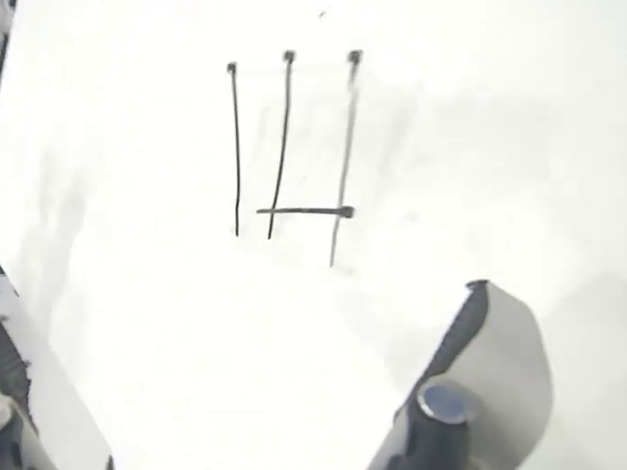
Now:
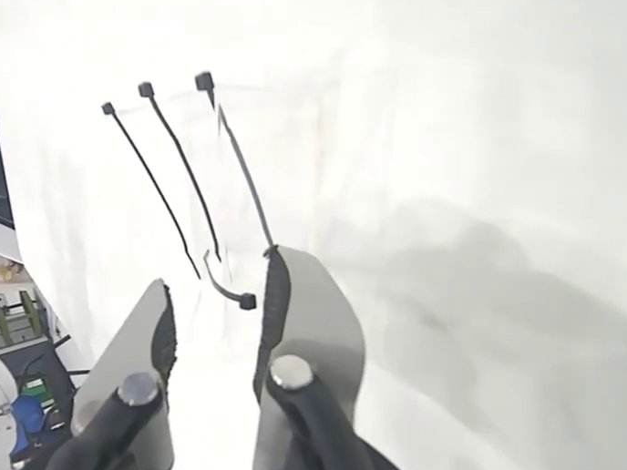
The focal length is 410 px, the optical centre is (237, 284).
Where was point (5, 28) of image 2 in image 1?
[75, 3]
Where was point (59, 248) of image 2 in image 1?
[47, 210]
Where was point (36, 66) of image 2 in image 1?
[103, 42]
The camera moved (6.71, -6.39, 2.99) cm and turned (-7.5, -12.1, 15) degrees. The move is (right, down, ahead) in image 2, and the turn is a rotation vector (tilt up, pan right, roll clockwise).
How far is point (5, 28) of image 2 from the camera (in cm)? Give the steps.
In image 1: (75, 3)
Lens distortion: small
With the camera's turn undone = (75, 3) rotated by (7.5, 12.1, -15) degrees = (84, -13)
Disparity in x = 84 − 5 = 79 px
Pixels from centre = 84 − 237 = -153 px
Depth = (focal length × move right − pixels from centre × move ahead) / disparity = (410 × 6.71 − (-153) × 2.99) / 79 = (2751.1 − (-457.47)) / 79 = 3208.57 / 79 = 40.6 cm
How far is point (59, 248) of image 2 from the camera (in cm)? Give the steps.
In image 1: (47, 210)
Lens distortion: small
With the camera's turn undone = (47, 210) rotated by (7.5, 12.1, -15) degrees = (122, 200)
Disparity in x = 122 − 59 = 63 px
Pixels from centre = 122 − 237 = -115 px
Depth = (focal length × move right − pixels from centre × move ahead) / disparity = (410 × 6.71 − (-115) × 2.99) / 63 = (2751.1 − (-343.85)) / 63 = 3094.95 / 63 = 49.1 cm
